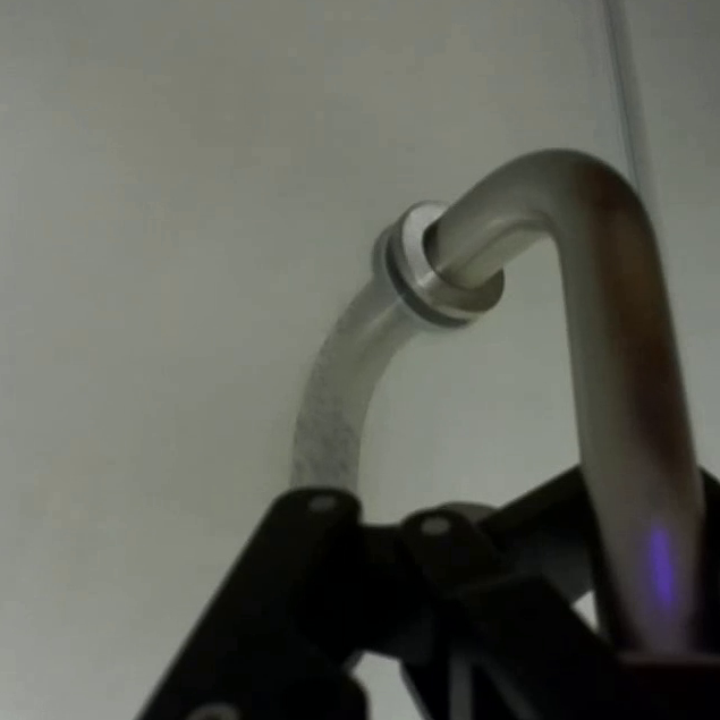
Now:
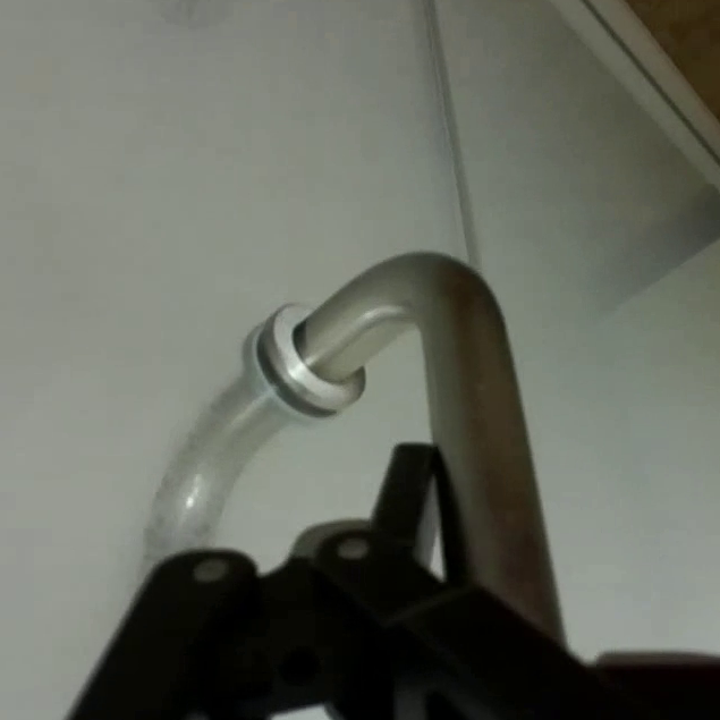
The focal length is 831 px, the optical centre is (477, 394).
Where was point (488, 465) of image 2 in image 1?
moved
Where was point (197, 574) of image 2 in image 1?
on the gripper
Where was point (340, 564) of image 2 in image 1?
on the gripper
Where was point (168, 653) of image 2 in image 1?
on the gripper
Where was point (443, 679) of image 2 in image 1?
on the gripper
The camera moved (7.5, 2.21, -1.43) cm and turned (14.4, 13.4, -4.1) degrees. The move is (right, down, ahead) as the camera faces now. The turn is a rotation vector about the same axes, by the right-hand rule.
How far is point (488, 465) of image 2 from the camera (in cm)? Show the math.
Same point in image 1: it moved, so can't triangulate
Depth by eye ≈ 15.1 cm
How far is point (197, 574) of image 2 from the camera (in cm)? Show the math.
Same point in image 1: it moves with the camera, so can't triangulate
Depth by eye ≈ 10.8 cm
